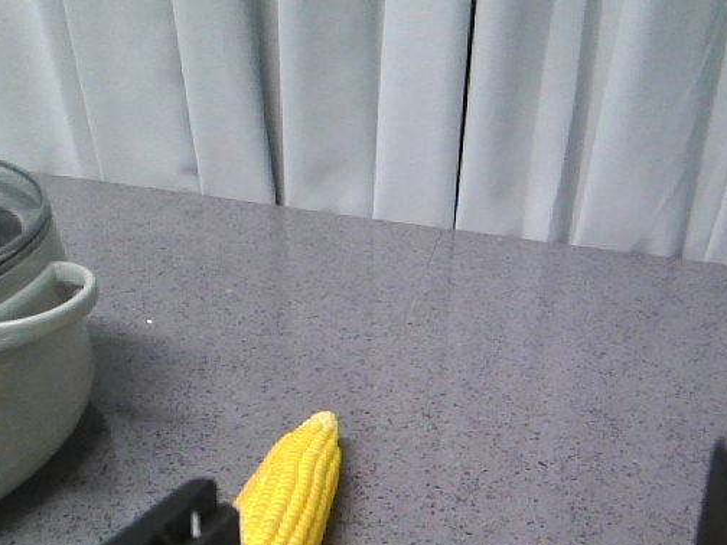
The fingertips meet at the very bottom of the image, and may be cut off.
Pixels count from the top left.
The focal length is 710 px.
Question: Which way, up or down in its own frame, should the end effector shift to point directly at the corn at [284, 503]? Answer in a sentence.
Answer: To aim directly at the corn at [284, 503], the end effector must shift, in its own frame, down.

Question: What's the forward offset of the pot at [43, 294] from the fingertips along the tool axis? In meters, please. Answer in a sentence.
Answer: Measured along the approach axis, the fingertips are short of the pot at [43, 294] by 0.246m.

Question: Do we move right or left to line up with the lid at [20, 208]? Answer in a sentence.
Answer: In this image, the lid at [20, 208] sits on the gripper's left.

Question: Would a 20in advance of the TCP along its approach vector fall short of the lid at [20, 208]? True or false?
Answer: False.

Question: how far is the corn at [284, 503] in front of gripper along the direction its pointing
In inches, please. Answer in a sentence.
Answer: The forward distance from the fingertips along the tool axis to the corn at [284, 503] is 7.8in.

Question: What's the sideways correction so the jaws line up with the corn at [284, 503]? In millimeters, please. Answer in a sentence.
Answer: With respect to the gripper tips, the lateral displacement of the corn at [284, 503] is 86mm left.

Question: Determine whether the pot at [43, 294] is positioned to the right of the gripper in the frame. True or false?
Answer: False.

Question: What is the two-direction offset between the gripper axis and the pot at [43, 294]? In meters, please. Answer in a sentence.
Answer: To line the gripper up with the pot at [43, 294] in its own frame, it should move 0.211m left and 0.040m down.

